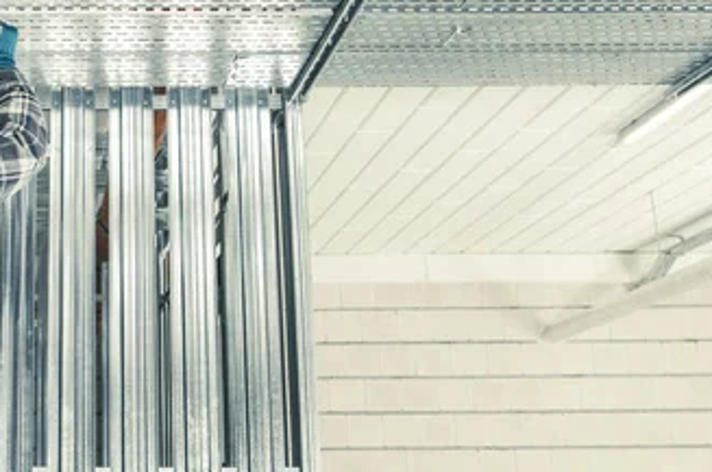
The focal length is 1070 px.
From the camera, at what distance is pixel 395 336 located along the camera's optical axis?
987 cm

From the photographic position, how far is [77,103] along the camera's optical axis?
12.7 feet

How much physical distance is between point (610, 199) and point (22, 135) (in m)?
6.44

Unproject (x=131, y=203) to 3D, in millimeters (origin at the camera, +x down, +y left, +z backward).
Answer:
(-117, 805, -3809)

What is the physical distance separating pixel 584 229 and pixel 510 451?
2093 mm

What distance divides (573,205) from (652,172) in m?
0.88

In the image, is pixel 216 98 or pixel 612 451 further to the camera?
pixel 612 451

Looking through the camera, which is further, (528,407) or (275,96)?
(528,407)

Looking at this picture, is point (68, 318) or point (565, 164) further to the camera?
point (565, 164)

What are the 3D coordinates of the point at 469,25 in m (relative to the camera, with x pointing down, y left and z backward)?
(-0.69, -0.37, -3.48)

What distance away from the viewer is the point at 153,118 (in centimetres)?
400

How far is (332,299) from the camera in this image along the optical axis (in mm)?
9860

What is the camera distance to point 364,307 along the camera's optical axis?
9877mm

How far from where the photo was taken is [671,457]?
993 centimetres

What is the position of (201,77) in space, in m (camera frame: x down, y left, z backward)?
(-0.57, 0.56, -3.83)

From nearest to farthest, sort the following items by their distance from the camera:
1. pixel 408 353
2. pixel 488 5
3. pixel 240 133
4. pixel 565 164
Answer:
pixel 488 5
pixel 240 133
pixel 565 164
pixel 408 353

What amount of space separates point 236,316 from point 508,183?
454cm

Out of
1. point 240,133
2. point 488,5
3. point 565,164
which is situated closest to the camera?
point 488,5

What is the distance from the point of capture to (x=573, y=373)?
10.0m

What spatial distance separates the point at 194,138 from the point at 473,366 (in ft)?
21.1

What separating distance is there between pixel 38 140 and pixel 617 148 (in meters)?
5.26

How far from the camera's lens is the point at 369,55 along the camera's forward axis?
370 cm

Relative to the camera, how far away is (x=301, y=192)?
155 inches
